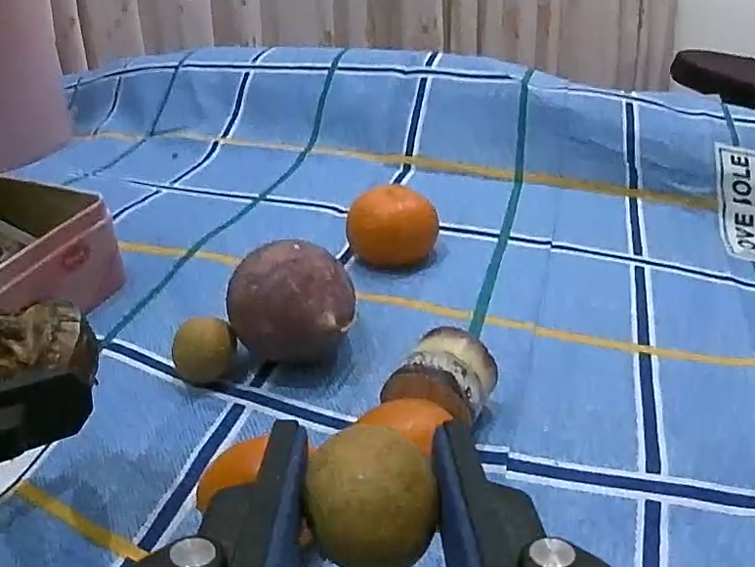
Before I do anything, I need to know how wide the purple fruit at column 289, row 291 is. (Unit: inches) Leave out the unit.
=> 2
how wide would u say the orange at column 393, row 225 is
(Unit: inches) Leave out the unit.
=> 2
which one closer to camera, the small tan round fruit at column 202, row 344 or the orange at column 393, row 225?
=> small tan round fruit
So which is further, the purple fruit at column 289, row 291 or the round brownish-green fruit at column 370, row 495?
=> purple fruit
